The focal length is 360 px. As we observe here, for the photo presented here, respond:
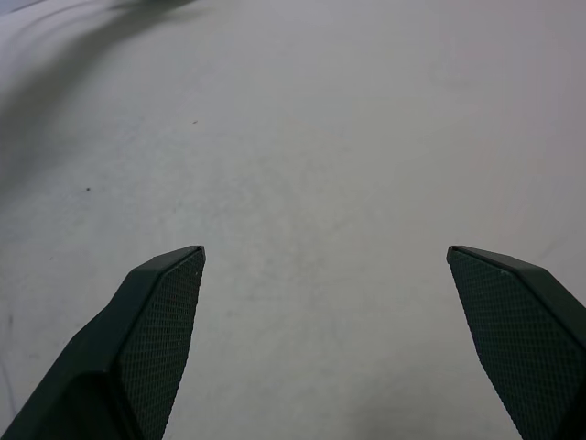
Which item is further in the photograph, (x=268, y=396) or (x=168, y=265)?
(x=268, y=396)

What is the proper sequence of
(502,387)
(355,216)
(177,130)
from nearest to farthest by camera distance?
1. (502,387)
2. (355,216)
3. (177,130)

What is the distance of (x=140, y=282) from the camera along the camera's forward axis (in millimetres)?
71

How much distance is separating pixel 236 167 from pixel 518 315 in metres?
0.198

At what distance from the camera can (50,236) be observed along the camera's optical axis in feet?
0.753

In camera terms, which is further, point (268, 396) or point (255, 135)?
point (255, 135)

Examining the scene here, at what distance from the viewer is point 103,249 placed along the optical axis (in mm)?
217

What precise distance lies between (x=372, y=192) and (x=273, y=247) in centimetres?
6.8

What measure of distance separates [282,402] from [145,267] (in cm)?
9.8

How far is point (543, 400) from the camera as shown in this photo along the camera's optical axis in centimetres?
6.5

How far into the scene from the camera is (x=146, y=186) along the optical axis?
24.5 centimetres

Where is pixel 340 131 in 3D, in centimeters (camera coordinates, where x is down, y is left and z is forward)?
(-6.2, -3.6, 25.4)

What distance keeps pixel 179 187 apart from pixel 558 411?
0.221 metres

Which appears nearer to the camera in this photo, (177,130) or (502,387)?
(502,387)

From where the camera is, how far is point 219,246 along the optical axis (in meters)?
0.204

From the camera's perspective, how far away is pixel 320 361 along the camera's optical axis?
0.509 feet

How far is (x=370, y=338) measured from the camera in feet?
0.511

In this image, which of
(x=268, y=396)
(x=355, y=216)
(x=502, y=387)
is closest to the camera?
(x=502, y=387)

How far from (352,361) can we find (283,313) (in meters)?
0.040

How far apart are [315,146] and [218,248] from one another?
9.8 cm

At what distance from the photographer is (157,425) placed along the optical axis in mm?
67

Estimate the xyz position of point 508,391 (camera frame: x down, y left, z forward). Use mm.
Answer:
(36, -46, 75)

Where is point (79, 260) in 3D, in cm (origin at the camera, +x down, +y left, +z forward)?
(2.4, 12.6, 21.4)
